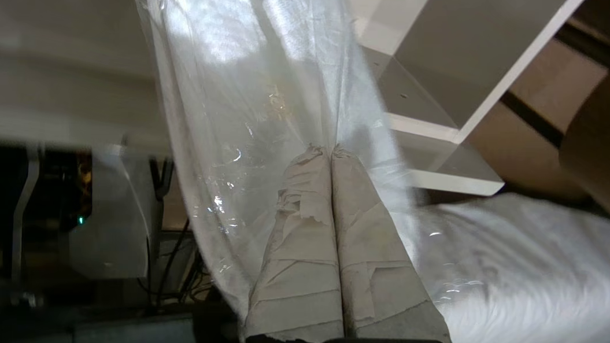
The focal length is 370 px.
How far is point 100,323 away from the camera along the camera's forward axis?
0.31 m

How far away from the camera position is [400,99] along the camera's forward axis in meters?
0.39

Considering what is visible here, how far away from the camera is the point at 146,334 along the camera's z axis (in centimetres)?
32.6

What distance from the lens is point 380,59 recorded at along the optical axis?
452 mm

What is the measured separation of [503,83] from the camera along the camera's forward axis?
0.35 metres

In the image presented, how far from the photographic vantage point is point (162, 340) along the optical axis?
1.093 feet

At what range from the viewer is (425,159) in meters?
0.34
